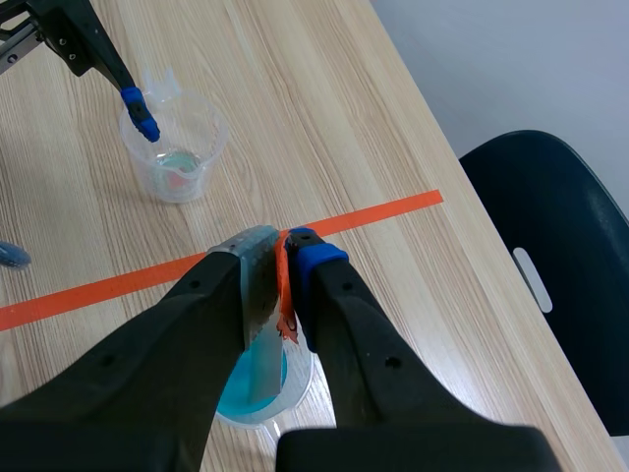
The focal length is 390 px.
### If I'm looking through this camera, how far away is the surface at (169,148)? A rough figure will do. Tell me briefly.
Somewhere near 44 centimetres.

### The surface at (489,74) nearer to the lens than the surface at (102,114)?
No.

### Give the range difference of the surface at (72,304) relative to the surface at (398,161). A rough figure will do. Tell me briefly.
Roughly -19 centimetres.

